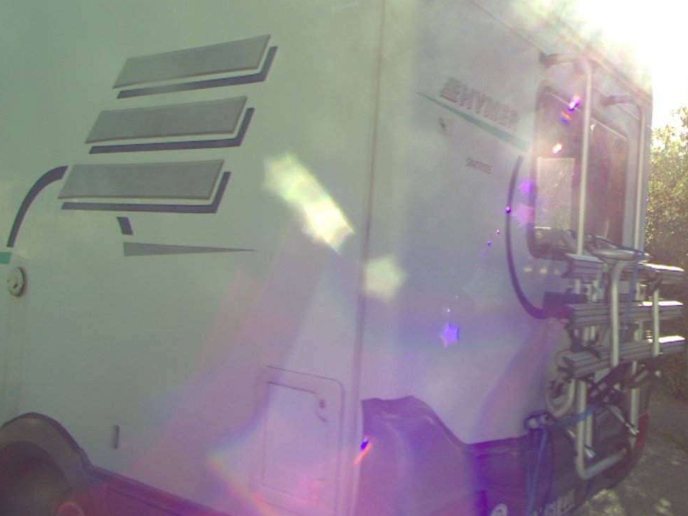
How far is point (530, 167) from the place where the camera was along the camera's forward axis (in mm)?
2372

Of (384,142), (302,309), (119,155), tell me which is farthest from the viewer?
(119,155)

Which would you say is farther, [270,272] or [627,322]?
[627,322]

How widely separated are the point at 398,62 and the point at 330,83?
0.77ft

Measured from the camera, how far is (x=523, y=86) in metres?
2.31

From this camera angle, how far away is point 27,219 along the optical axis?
9.97 feet

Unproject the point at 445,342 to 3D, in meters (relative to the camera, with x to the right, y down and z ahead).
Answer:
(0.30, 0.24, 2.01)

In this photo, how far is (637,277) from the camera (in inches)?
92.8

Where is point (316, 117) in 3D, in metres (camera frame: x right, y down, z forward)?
(-0.07, -0.39, 2.06)

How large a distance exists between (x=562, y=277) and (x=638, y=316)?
331 millimetres

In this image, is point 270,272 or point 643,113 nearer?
point 270,272

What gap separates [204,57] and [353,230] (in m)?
0.82

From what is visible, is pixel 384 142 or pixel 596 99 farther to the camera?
pixel 596 99

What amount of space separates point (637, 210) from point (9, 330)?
2603 millimetres

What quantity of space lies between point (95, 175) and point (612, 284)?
6.24 feet

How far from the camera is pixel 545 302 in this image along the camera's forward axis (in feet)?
8.36

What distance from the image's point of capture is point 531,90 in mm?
2330

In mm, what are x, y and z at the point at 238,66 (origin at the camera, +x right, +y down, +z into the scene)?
(-314, -573, 2287)

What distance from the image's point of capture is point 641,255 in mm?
2745

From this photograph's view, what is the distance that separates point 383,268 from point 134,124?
1184 mm

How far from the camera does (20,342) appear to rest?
10.0ft

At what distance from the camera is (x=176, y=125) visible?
247 cm

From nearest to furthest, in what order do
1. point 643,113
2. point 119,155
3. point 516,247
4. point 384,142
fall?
point 384,142
point 516,247
point 119,155
point 643,113
